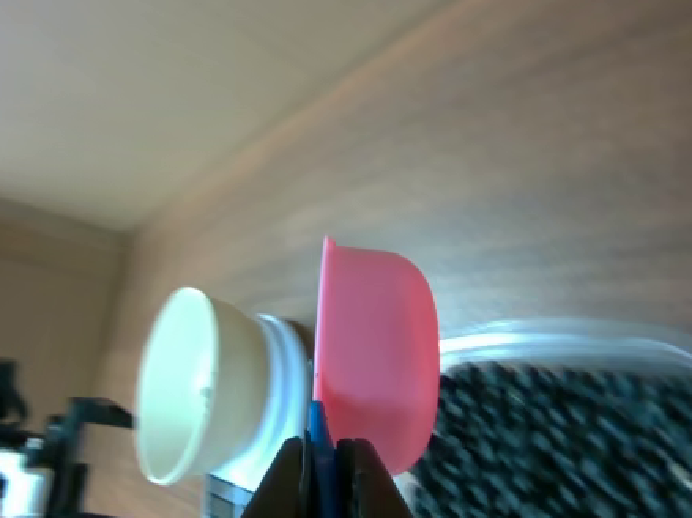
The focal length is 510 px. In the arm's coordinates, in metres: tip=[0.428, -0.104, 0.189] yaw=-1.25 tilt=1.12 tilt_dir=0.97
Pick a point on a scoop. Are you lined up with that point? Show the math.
Scoop: at (375, 356)
Going straight down, the gripper lands at: (665, 471)
Gap right in the picture ≈ -0.014 m
Gap up in the picture ≈ 0.027 m
Picture right, in the arm's axes = (cos(yaw), sin(yaw)) = (cos(-1.25), sin(-1.25)) = (0.315, -0.949)
Picture up, in the arm's axes = (-sin(yaw), cos(yaw)) = (0.949, 0.315)
Move = gap right × picture right + gap up × picture up = -0.014 × (0.315, -0.949) + 0.027 × (0.949, 0.315) = (0.021, 0.022) m
Target = tip + move = (0.428, -0.104) + (0.021, 0.022) = (0.449, -0.082) m
Distance to move = √(0.021² + 0.022²) = 0.030 m
Lined up (within 0.02 m)? 0.030 ≥ 0.02, so no
